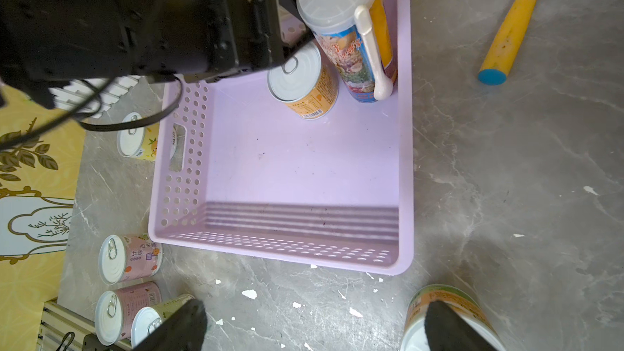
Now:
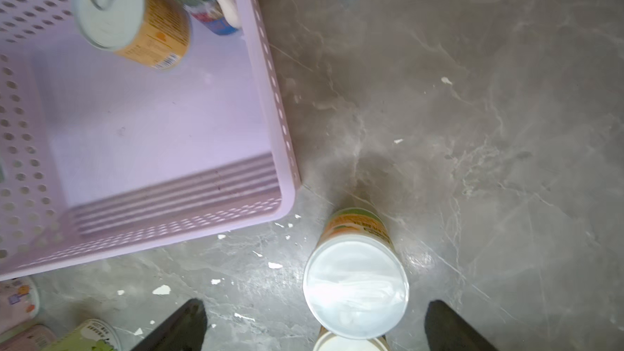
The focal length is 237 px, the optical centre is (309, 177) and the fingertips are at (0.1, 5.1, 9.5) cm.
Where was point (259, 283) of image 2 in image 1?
[335, 324]
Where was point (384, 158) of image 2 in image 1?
[498, 248]
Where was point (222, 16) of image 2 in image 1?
[371, 91]
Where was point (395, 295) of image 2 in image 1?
out of view
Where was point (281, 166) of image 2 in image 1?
[405, 228]
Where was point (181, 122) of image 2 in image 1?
[309, 161]
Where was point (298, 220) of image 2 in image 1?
[389, 278]
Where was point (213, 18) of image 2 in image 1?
[364, 91]
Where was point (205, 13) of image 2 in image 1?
[360, 88]
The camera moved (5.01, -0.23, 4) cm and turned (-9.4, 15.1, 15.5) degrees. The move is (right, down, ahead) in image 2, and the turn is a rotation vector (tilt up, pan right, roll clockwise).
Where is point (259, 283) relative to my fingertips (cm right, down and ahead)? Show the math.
In image 1: (335, 324)
Lens distortion: small
Without the rotation = (335, 324) rotated by (9.4, -15.1, -15.5) degrees = (303, 271)
Shift in x = 303 - 259 = 44 px
Pixels from centre = 303 - 309 = -6 px
Depth = (focal length × move right - pixels from centre × move ahead) / shift = (237 × 5.01 - (-6) × 4) / 44 = (1187.37 - (-24)) / 44 = 1211.37 / 44 = 27.5 cm
Right of the camera ≈ -5.9 cm
Down from the camera ≈ 11.6 cm
Offset = (right, down, depth) - fingertips = (-5.9, 11.6, 27.5) - (0.1, 5.1, 9.5) = (-6.0, 6.5, 18.0) cm
Would closing now pinch that exact spot? no
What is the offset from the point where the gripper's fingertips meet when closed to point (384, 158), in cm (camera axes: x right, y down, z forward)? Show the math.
In image 1: (498, 248)
Lens distortion: small
Without the rotation = (498, 248) rotated by (9.4, -15.1, -15.5) degrees = (415, 164)
Shift in x = 415 - 384 = 31 px
Pixels from centre = 415 - 309 = 106 px
Depth = (focal length × move right - pixels from centre × move ahead) / shift = (237 × 5.01 - 106 × 4) / 31 = (1187.37 - 424) / 31 = 763.37 / 31 = 24.6 cm
Right of the camera = (x - centre x) × depth / focal length = (384 - 309) × 24.6 / 237 = 7.8 cm
Down from the camera = (y - centre y) × depth / focal length = (158 - 177) × 24.6 / 237 = -2.0 cm
Offset = (right, down, depth) - fingertips = (7.8, -2.0, 24.6) - (0.1, 5.1, 9.5) = (7.7, -7.1, 15.1) cm
Would closing now pinch that exact spot? no
